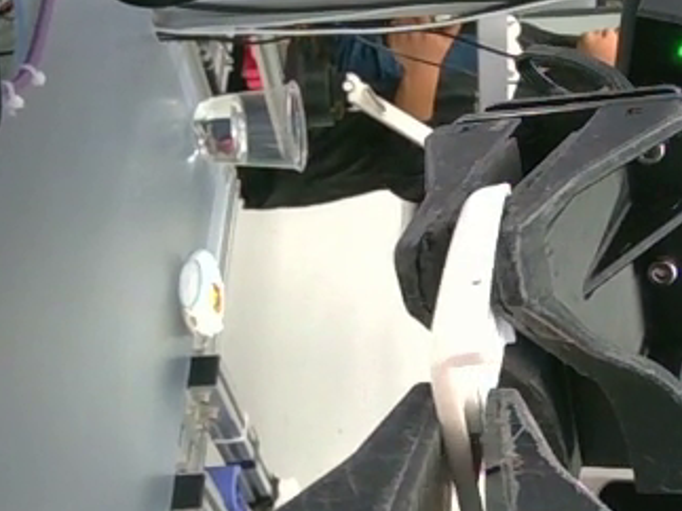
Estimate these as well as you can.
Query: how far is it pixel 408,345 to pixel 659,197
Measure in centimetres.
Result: 260.8
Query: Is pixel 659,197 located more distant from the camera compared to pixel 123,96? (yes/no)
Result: No
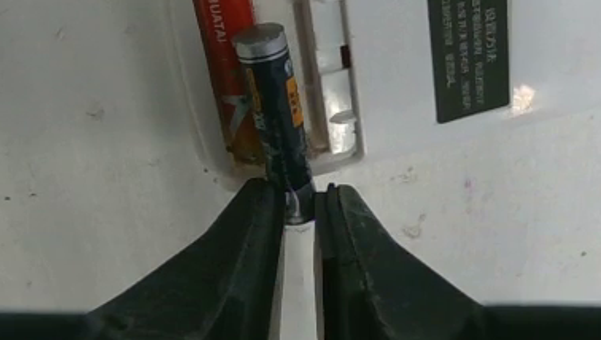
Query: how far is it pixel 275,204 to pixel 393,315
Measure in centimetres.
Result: 6.0
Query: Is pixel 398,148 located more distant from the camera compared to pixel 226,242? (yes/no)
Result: Yes
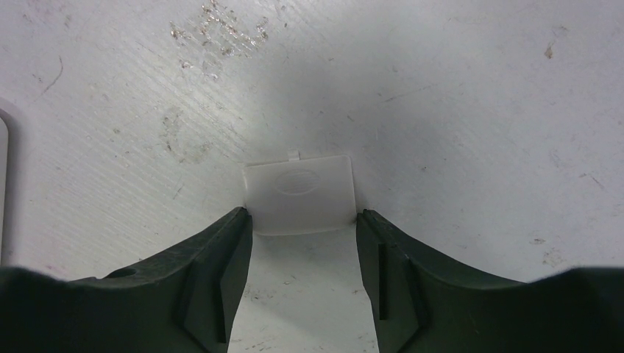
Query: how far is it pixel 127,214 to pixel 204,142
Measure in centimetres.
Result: 5.7
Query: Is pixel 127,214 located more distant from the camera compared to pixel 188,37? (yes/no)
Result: Yes
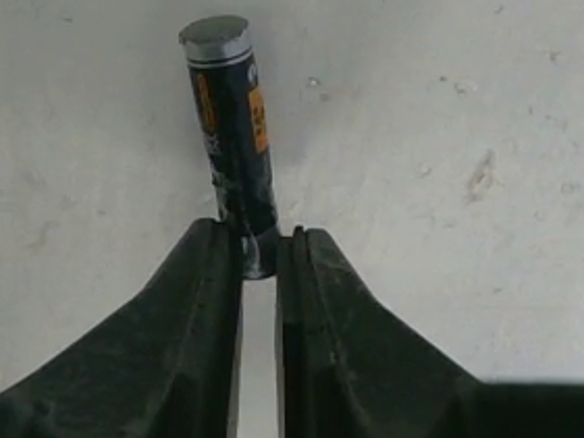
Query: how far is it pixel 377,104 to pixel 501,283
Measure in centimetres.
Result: 4.8
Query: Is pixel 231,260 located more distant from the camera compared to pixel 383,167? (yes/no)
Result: No
